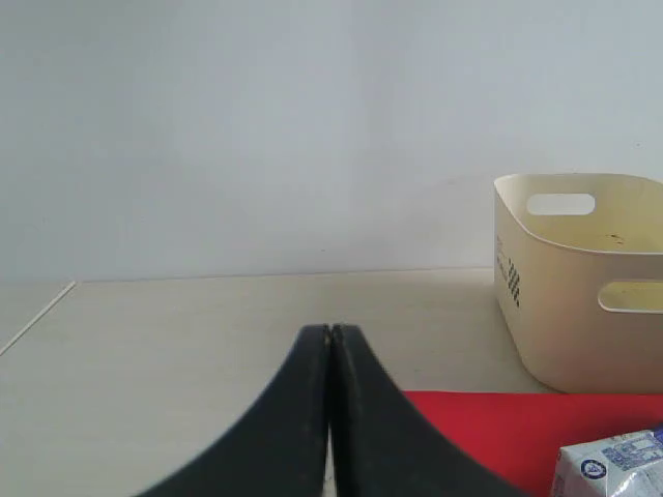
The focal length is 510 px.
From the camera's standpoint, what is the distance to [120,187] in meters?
0.631

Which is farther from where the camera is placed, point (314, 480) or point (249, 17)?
point (249, 17)

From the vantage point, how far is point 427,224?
63.8 cm

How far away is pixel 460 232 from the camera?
641mm

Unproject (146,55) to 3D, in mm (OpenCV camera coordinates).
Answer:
(-203, -188, 569)

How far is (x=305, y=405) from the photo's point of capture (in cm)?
8.1

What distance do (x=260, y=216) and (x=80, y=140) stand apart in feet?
0.751

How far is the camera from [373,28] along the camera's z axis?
0.551 meters

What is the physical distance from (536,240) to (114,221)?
1.639 ft

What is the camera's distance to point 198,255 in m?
0.664

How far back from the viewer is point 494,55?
22.01 inches

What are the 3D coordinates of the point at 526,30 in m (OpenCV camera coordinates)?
(0.210, -0.208, 0.548)

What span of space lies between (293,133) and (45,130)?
11.51 inches

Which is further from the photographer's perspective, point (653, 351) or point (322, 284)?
point (322, 284)

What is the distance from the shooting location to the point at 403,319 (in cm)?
55.1

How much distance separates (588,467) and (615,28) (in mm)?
474

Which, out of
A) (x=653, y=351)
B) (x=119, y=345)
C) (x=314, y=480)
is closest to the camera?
(x=314, y=480)

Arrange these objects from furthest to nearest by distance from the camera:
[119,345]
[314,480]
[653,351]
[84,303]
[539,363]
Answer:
[84,303] > [119,345] > [539,363] > [653,351] > [314,480]

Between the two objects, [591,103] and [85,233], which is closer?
[591,103]

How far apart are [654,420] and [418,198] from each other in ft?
1.088

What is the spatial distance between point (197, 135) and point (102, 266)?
0.226m

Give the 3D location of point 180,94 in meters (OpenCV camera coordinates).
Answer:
(-0.170, -0.149, 0.585)

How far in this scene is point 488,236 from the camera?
0.643 metres
